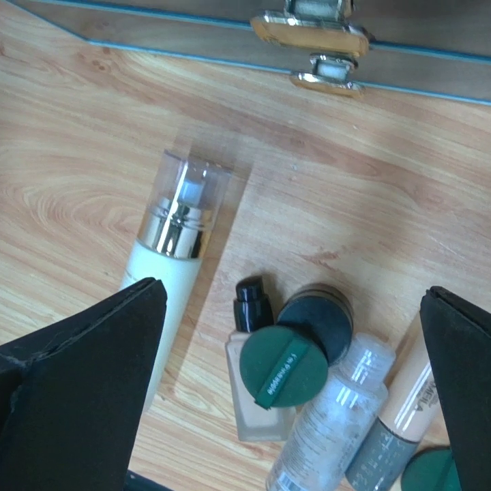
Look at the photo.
Q: Suppose the dark green disc was accidentally set down in the beige tube's spot. To return it, should it go left or right in this view?
A: left
Q: Would pushing the dark green disc to the left, as seen from the camera, move it toward the beige tube?
A: no
